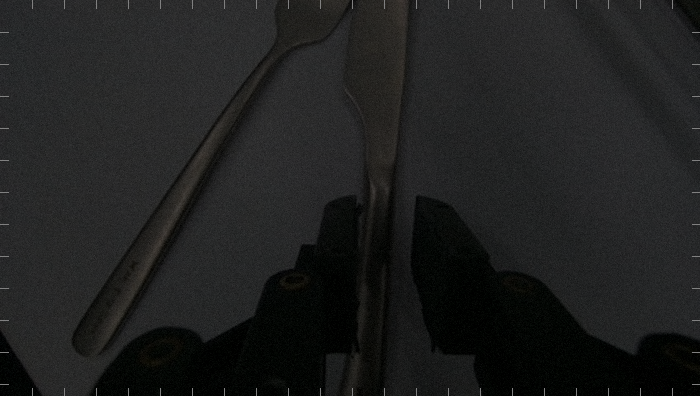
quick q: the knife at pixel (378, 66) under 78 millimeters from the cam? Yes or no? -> No
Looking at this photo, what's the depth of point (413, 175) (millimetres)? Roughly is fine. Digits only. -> 127
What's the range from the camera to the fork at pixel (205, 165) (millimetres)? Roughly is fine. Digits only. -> 130
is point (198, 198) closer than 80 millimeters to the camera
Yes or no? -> No
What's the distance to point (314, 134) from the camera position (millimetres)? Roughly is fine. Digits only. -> 129
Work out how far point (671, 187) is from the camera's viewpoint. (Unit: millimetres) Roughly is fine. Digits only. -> 127
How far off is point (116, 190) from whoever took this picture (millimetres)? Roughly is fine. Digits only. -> 131
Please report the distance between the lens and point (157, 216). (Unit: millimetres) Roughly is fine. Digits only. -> 129
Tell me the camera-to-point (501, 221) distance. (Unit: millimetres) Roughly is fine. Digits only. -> 125
